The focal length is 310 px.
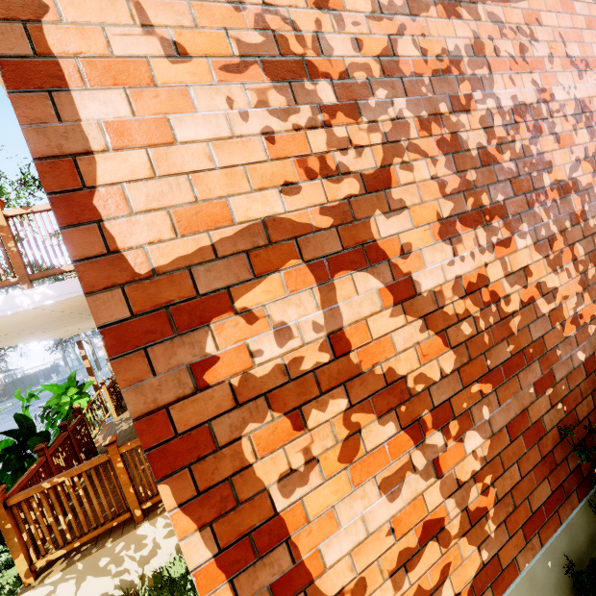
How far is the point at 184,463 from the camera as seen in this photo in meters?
1.21

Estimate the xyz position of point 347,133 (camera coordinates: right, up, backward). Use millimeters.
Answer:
(264, 880, -1639)

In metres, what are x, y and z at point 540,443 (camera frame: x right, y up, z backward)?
(1.65, -0.99, -2.08)

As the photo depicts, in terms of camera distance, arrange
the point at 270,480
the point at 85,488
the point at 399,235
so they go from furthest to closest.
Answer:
the point at 85,488, the point at 399,235, the point at 270,480

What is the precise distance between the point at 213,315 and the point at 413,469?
4.39 feet

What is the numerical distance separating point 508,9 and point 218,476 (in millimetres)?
3642

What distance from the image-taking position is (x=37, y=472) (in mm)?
4200

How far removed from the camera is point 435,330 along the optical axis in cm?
178

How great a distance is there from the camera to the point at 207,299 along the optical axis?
129 centimetres

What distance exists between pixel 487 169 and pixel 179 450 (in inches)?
96.3

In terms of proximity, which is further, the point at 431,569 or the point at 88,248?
the point at 431,569

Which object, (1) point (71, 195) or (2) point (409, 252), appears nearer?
(1) point (71, 195)

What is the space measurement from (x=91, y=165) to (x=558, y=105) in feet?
11.1

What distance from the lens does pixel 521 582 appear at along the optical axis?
1909 mm

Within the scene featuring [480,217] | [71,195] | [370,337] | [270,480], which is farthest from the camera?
[480,217]

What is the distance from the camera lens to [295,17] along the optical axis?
1564mm

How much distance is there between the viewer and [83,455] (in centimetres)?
585

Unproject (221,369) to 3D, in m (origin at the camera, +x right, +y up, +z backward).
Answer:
(-0.32, -0.30, -1.29)

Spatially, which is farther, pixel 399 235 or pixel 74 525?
pixel 74 525

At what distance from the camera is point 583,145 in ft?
8.53

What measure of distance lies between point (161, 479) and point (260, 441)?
40 centimetres

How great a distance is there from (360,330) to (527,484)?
1.63 m

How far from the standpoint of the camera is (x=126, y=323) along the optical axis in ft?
3.84
